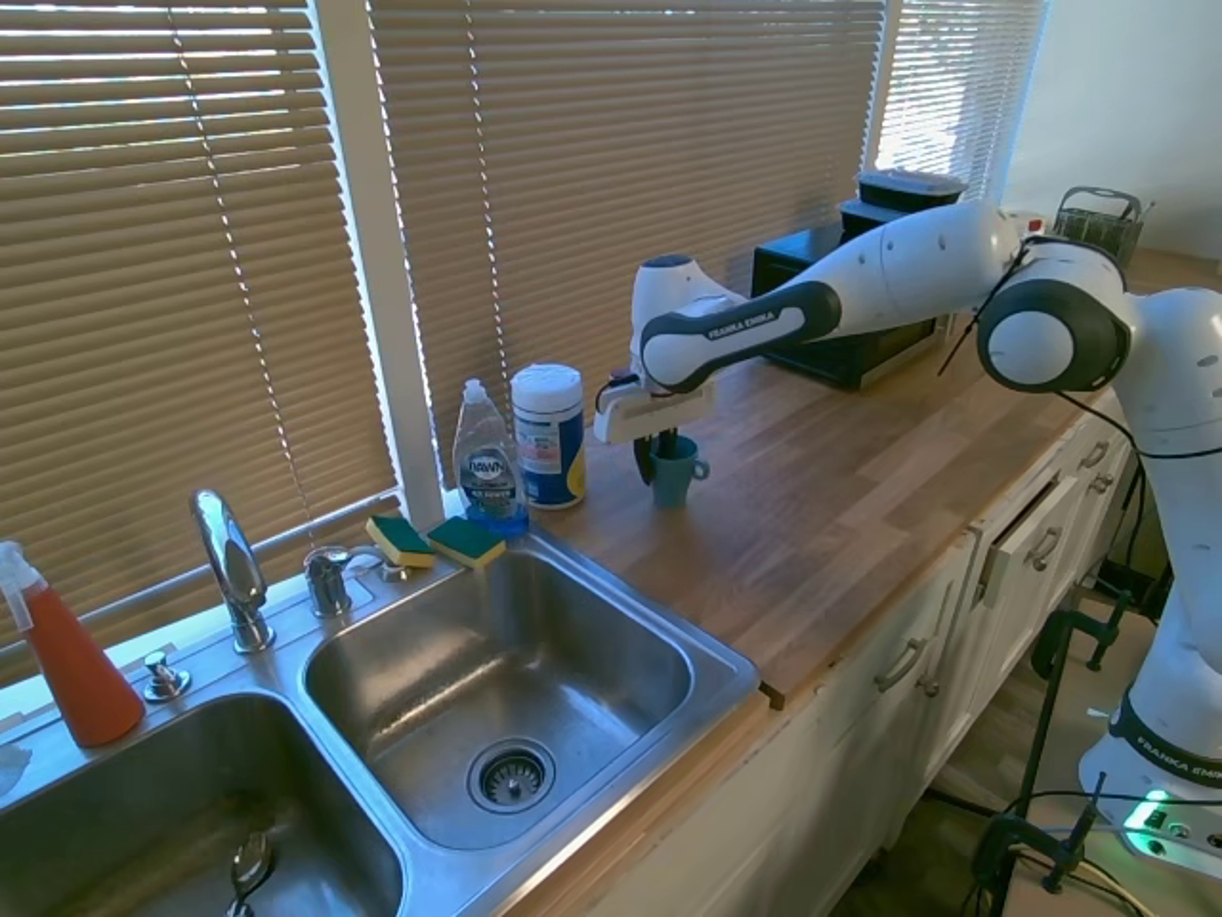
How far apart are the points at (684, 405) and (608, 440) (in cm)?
13.2
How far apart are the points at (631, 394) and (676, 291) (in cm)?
15.8
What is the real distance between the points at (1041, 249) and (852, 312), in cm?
18.4
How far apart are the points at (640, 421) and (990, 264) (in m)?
0.502
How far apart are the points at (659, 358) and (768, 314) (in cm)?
14.4
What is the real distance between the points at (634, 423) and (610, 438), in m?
0.043
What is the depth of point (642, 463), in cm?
116.1
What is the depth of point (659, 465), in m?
1.192
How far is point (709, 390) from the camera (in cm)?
114.2
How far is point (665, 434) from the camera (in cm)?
115.3
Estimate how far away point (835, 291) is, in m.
0.806
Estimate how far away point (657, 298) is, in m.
0.998
